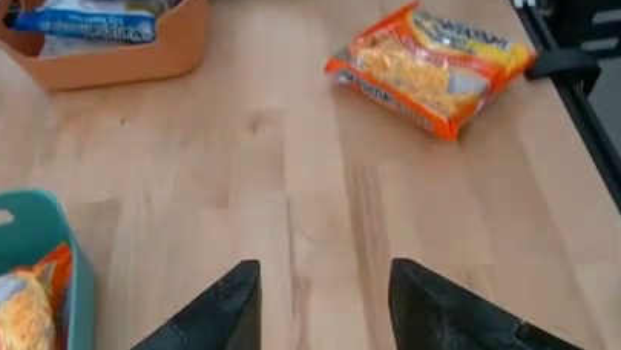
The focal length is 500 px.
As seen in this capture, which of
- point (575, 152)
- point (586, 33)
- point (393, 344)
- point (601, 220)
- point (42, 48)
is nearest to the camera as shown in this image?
point (393, 344)

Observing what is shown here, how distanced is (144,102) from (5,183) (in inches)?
5.88

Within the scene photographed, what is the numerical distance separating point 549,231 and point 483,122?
0.360 feet

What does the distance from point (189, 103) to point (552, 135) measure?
12.55 inches

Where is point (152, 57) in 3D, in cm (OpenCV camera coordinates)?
(-15.2, -11.2, 47.2)

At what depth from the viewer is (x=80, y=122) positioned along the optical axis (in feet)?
1.57

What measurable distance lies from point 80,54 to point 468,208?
373 millimetres

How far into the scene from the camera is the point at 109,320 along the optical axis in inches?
13.56

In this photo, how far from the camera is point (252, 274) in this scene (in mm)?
97

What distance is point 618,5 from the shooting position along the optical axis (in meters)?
0.63

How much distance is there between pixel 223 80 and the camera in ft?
1.61

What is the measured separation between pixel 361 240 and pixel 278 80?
19.4 cm

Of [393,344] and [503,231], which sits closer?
[393,344]

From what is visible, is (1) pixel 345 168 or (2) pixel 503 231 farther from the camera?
(1) pixel 345 168

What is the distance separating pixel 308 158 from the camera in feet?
1.37

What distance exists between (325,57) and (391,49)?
0.08 meters

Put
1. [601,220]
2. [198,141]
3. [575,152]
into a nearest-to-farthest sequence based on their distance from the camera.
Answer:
[601,220] → [575,152] → [198,141]

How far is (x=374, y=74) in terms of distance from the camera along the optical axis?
0.42 m

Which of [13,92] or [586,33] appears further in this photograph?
[586,33]

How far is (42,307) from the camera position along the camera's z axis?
0.31 metres

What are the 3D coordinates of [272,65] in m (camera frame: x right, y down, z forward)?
(-0.039, -0.108, 0.498)

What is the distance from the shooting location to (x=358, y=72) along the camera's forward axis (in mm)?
429

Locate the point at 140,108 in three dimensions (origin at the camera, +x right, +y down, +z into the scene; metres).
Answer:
(-0.168, -0.065, 0.482)
